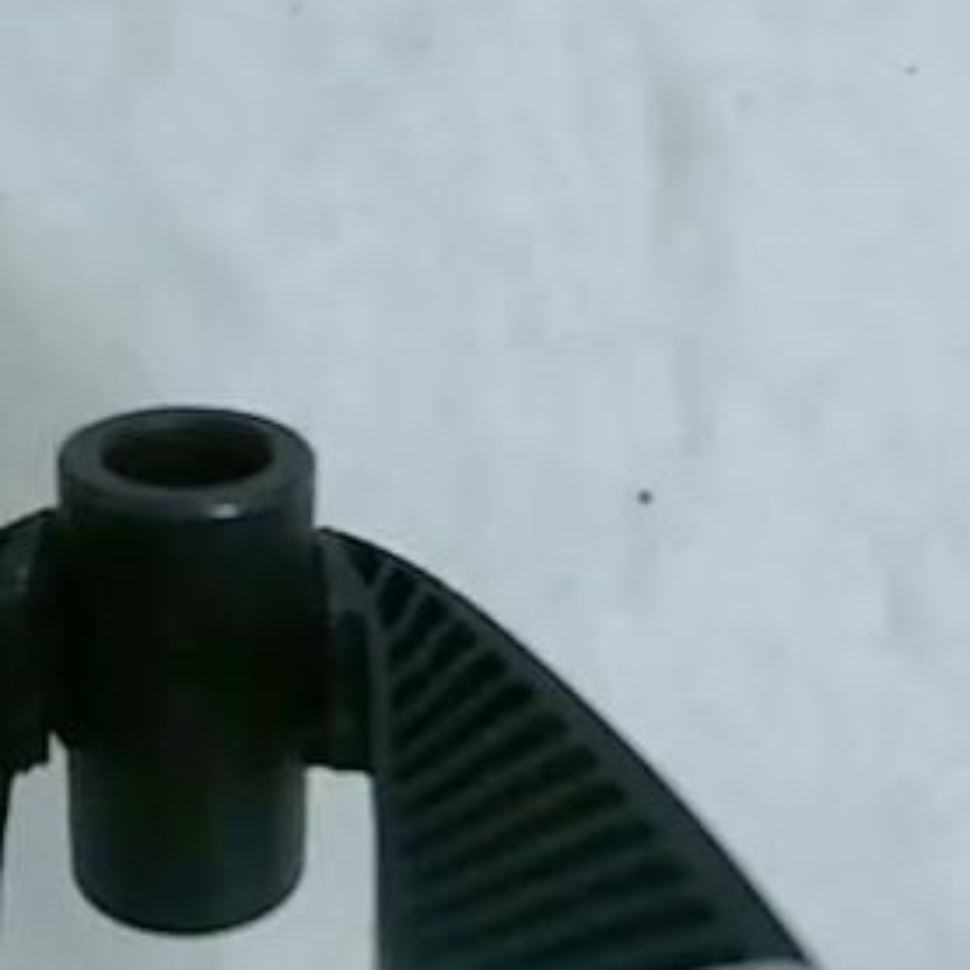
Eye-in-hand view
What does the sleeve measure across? 21 mm
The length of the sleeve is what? 41 mm
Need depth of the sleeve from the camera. 116 mm
